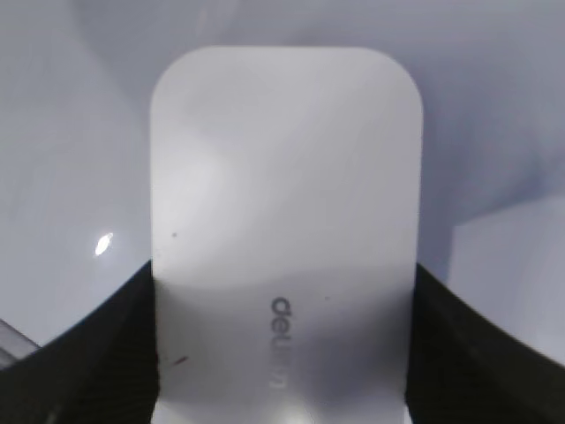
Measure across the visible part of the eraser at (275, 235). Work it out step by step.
Actual span ≈ 5.9 cm
Edge pixels: (152, 235), (417, 235)
Span in the image = 417 - 152 = 265 px
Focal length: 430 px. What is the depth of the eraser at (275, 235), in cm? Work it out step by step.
Depth = focal length · actual span / span in the image = 430 · 5.9 / 265 = 9.6 cm
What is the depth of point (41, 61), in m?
0.140
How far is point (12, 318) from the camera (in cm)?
17.5
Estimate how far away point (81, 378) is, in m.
0.066
